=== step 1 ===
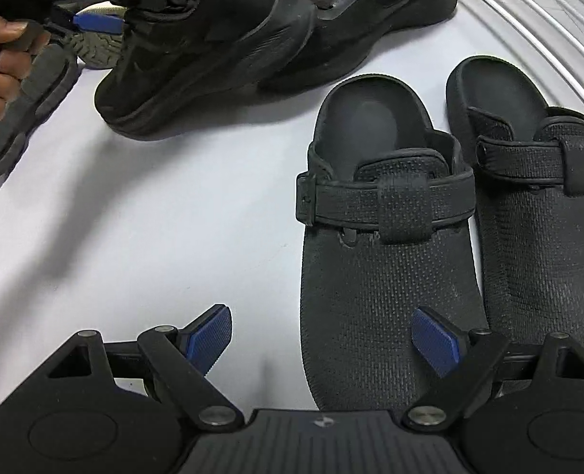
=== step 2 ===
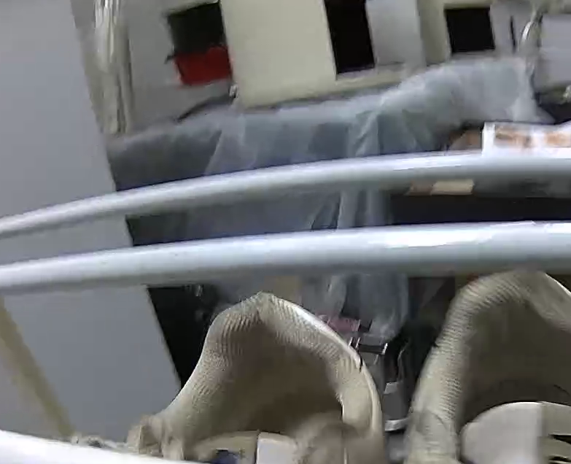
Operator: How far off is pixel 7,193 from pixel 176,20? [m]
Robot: 0.539 metres
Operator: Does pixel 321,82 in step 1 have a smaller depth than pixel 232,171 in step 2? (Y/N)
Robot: Y
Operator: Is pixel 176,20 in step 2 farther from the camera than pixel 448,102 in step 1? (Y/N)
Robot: Y
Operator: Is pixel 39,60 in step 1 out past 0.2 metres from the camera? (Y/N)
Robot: Y
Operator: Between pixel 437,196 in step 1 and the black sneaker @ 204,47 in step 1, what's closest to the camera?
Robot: pixel 437,196 in step 1
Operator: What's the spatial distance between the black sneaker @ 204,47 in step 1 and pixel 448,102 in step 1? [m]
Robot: 0.210 metres
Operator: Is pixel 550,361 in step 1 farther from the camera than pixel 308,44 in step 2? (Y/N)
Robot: N
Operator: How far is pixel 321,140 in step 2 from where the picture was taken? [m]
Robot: 0.534 metres
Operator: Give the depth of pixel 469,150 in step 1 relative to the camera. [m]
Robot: 0.231 metres
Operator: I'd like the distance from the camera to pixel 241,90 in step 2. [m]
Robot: 0.643 metres
